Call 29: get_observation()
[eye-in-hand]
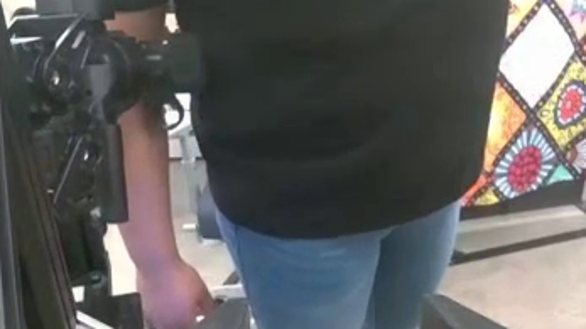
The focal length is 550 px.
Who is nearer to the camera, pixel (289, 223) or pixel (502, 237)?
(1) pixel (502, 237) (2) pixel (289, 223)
(2) pixel (289, 223)

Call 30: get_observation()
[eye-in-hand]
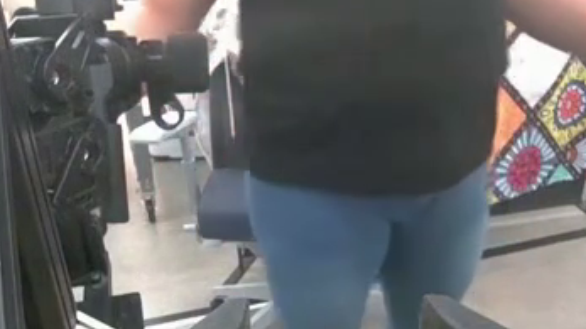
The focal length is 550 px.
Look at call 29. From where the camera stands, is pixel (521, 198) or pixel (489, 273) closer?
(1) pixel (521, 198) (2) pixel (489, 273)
(2) pixel (489, 273)

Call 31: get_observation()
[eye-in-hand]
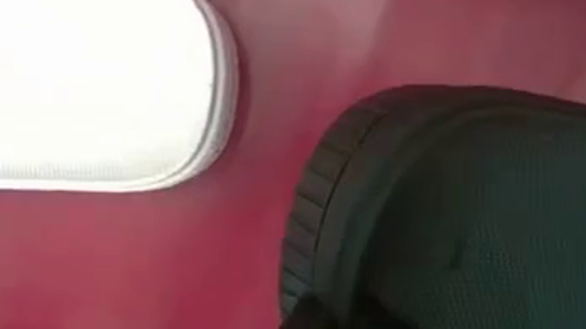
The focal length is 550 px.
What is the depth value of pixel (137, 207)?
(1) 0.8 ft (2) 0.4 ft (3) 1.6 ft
(1) 0.8 ft

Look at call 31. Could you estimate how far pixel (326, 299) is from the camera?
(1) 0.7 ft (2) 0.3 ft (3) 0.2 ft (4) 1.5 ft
(2) 0.3 ft

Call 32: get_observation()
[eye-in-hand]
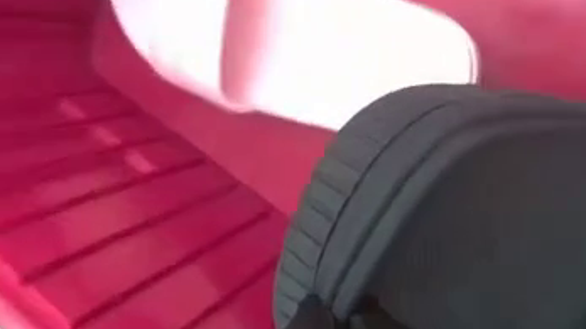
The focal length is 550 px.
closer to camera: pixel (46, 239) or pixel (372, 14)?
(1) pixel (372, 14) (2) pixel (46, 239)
(2) pixel (46, 239)

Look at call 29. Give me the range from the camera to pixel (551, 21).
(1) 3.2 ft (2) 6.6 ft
(2) 6.6 ft

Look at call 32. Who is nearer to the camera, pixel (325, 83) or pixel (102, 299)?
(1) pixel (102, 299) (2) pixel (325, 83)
(1) pixel (102, 299)

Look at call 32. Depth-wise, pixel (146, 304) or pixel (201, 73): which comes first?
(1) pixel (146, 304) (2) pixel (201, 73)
(1) pixel (146, 304)

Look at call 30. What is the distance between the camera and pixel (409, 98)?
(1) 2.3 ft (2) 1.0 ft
(1) 2.3 ft

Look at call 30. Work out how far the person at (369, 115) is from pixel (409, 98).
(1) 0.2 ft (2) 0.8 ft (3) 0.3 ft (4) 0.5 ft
(1) 0.2 ft

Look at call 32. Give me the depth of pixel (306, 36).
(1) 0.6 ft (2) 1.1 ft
(2) 1.1 ft

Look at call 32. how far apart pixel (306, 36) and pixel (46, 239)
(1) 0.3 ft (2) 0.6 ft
(2) 0.6 ft

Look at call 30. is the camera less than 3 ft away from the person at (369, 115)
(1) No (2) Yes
(2) Yes

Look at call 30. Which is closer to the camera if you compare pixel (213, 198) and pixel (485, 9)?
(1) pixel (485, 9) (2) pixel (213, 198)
(1) pixel (485, 9)

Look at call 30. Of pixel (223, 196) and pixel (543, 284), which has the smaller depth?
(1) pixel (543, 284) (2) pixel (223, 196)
(2) pixel (223, 196)

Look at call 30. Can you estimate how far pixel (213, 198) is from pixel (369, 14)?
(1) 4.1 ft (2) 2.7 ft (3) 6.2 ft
(2) 2.7 ft

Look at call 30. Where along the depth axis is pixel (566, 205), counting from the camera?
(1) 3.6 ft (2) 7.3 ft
(2) 7.3 ft

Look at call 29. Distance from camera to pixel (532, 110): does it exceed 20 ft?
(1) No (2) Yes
(1) No

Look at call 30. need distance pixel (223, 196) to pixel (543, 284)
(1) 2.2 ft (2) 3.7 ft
(2) 3.7 ft

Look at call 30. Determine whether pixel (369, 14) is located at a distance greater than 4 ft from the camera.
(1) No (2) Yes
(1) No

